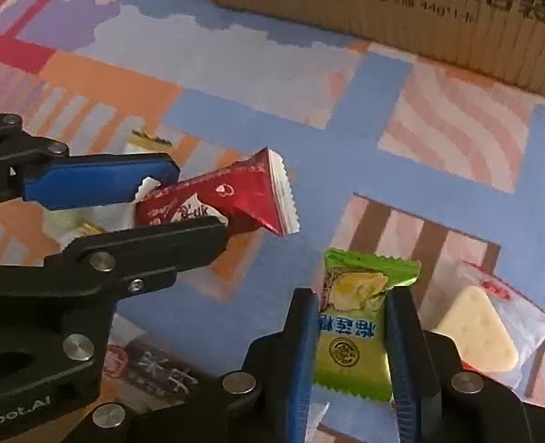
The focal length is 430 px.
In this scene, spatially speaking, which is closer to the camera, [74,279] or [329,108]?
[74,279]

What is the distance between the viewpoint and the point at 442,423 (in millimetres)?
69

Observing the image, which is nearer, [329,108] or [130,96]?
[329,108]

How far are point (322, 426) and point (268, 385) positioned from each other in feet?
0.235

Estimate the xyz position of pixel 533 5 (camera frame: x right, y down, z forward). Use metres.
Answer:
(0.098, -0.083, 0.130)

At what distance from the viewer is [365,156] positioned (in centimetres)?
17.9

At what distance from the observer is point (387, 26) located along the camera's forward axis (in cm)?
18.8

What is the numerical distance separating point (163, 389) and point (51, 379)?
0.070 metres

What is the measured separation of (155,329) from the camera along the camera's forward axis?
0.167m

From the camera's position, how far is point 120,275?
0.109 meters

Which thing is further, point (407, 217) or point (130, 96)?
point (130, 96)

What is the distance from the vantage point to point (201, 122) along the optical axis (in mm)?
205

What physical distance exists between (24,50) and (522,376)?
36.7cm

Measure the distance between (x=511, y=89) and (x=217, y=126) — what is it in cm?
14.3

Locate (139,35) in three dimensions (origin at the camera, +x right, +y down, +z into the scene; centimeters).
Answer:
(-8.8, -11.3, 24.6)

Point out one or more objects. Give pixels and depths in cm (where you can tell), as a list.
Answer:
- green snack packet (352,329): 11.4 cm
- clear-wrapped pale wedge snack (486,329)

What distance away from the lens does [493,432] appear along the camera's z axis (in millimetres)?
60

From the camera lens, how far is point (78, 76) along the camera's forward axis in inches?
9.57
